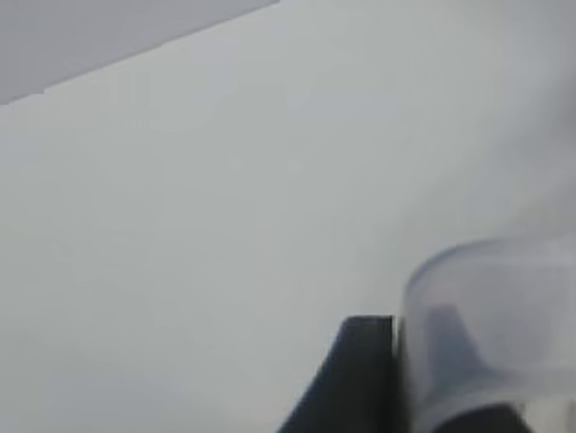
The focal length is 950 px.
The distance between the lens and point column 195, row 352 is 12.9in.
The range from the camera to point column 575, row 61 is 15.2in.
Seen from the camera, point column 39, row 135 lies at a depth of 15.8in.
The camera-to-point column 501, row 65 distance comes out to 15.4in.
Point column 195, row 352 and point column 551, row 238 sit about 5.1in from each other.
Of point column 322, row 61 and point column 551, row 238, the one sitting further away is point column 322, row 61.
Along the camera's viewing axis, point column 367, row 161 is 14.5in out.
